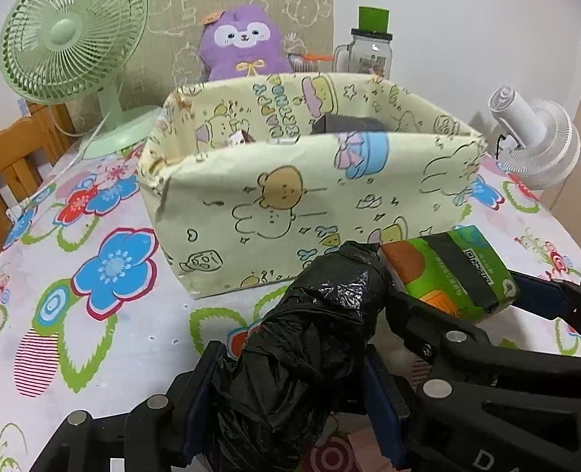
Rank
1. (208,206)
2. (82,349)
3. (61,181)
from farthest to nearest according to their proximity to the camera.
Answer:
(61,181), (82,349), (208,206)

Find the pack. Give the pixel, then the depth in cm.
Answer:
(449, 269), 12.3 cm

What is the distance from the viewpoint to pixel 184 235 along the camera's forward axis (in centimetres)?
13.1

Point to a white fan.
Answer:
(532,134)

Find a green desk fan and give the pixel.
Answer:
[72, 41]

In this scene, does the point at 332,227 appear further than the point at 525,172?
No

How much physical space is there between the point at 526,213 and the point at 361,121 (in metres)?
0.225

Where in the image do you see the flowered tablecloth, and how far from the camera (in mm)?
(100, 321), 163 mm

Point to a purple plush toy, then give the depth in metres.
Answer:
(244, 41), 0.379 metres

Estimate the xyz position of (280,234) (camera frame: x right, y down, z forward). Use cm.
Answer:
(-0.5, -0.1, 14.9)

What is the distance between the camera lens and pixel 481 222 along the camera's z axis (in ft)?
0.767

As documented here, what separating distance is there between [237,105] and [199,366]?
8.57 inches

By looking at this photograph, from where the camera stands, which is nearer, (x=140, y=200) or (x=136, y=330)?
(x=136, y=330)

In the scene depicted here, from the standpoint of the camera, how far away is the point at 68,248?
0.712 ft

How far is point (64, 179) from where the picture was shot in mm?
323

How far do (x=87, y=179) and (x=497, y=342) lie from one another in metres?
0.469

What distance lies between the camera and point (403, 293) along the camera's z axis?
0.365 feet

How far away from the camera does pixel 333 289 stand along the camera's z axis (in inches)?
4.35

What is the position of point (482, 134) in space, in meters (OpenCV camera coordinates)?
(0.595, -0.342, 0.710)

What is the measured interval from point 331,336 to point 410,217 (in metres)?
0.102

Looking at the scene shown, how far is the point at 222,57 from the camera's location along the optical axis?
1.261ft

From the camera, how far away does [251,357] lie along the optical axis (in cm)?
9.0

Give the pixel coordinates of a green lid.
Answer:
(373,20)
